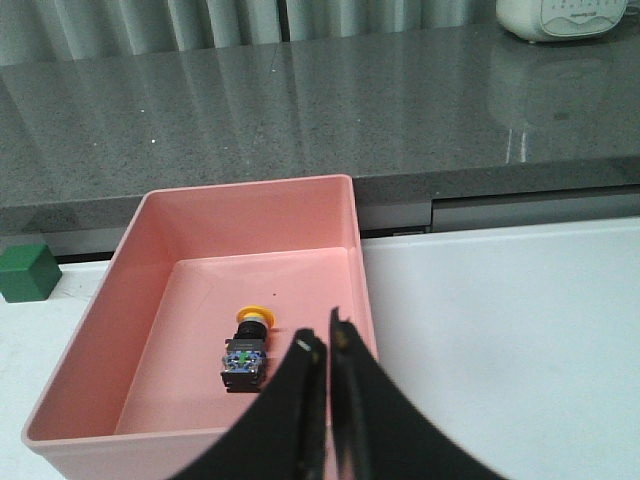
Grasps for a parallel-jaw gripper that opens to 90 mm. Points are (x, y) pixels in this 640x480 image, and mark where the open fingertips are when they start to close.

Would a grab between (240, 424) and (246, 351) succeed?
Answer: No

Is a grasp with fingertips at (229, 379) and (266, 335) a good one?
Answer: No

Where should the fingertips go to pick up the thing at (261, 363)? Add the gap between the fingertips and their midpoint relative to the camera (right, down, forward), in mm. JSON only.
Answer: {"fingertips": [[219, 356], [279, 356]], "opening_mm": 60, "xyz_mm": [-65, 124, 477]}

